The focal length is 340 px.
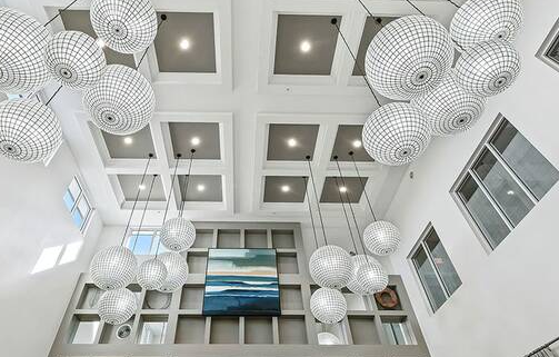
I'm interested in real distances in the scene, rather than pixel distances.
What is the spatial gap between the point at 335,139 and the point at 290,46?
1.94 m

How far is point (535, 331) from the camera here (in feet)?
13.2

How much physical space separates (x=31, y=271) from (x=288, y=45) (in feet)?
17.0

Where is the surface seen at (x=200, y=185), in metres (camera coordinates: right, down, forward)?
(-1.67, 0.14, 6.98)

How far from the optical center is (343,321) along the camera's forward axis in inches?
258

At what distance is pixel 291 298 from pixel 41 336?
4.43 metres

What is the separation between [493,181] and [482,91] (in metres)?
2.49

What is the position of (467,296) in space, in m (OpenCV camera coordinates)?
(2.70, 1.71, 5.22)

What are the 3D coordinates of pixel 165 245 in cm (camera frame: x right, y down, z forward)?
(-170, 99, 488)

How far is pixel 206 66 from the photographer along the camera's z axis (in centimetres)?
507

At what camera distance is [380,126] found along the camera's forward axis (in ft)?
10.2

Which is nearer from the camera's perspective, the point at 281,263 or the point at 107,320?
the point at 107,320

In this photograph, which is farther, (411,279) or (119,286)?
(411,279)

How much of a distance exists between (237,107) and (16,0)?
10.6ft

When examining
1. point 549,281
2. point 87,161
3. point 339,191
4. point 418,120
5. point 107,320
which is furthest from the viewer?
point 339,191

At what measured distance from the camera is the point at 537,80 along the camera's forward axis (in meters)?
4.11

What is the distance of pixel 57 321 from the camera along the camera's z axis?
566 cm

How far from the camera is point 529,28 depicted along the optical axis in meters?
4.22

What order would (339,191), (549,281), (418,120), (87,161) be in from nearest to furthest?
1. (418,120)
2. (549,281)
3. (87,161)
4. (339,191)

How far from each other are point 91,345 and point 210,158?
391cm

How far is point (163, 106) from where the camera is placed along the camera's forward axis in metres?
5.42

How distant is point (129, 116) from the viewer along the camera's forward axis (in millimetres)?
2720

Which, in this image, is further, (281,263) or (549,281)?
(281,263)
